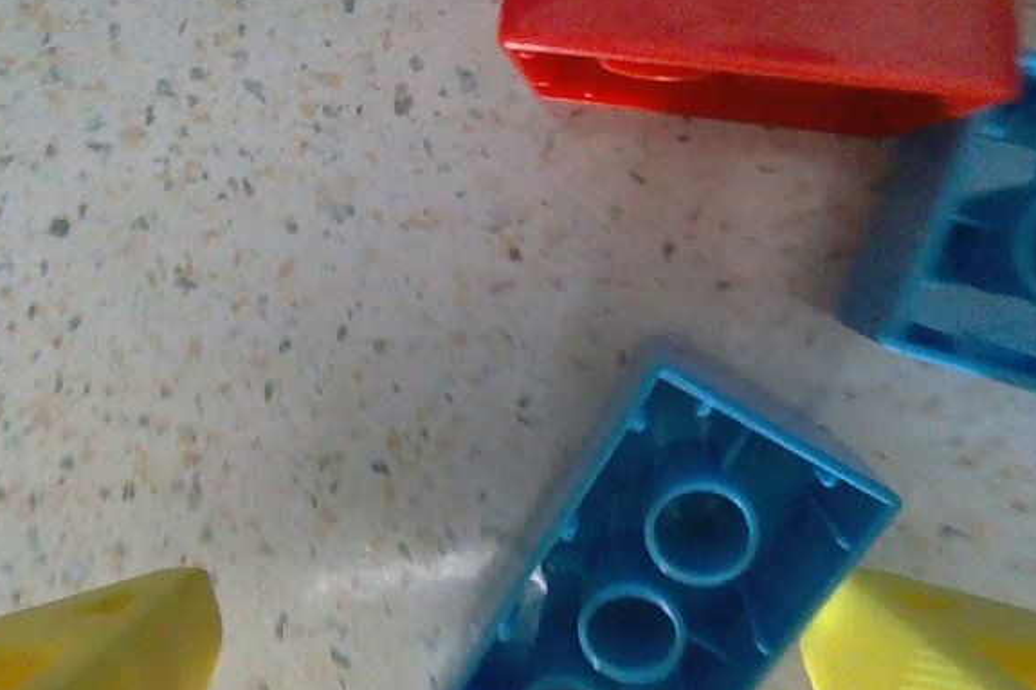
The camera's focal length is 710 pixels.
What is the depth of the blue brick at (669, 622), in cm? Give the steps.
True size ≈ 3.9 cm
Edges: (526, 529), (757, 680)
Size in pixels = √((757 - 526)² + (680 - 529)²) = 276 px
Depth = focal length · true size / size in pixels = 710 · 3.9 / 276 = 10.0 cm
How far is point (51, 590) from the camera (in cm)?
13.0
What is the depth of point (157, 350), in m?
0.117
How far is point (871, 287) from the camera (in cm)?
8.6
